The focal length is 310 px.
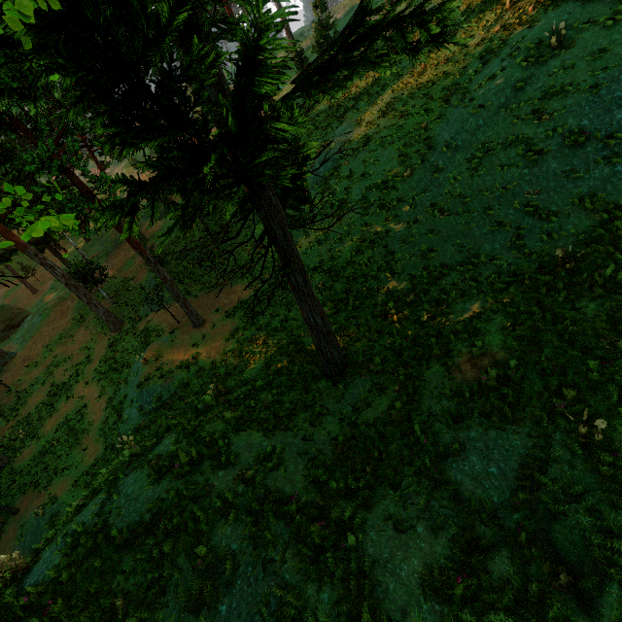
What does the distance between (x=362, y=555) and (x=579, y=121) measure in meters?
14.8

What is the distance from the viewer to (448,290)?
39.2ft

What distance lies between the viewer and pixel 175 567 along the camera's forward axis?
6.23 meters

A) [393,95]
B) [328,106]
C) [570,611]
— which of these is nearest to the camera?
[570,611]

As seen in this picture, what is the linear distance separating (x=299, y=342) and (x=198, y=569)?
9.53m

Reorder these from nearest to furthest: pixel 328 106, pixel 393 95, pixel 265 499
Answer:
pixel 265 499, pixel 393 95, pixel 328 106

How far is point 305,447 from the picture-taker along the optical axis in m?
8.70

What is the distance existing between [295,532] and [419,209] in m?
13.8

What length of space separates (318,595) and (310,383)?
740cm

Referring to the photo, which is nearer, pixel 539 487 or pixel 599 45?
pixel 539 487

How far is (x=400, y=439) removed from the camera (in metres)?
8.49

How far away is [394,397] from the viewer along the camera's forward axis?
9953 mm

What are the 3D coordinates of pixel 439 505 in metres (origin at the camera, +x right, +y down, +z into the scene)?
(2.70, 4.09, 6.53)

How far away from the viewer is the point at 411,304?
41.9 ft

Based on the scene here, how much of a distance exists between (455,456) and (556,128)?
1208 cm

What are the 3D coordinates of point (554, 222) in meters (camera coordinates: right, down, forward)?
(8.20, -2.99, 10.47)

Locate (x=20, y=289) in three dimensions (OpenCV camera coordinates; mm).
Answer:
(-44396, -3346, 47594)

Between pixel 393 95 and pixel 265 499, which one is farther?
pixel 393 95

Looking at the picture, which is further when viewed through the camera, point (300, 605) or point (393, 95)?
point (393, 95)

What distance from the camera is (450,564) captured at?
209 inches

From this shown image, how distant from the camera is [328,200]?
20453 millimetres

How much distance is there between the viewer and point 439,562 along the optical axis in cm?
544

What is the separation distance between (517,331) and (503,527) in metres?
5.09
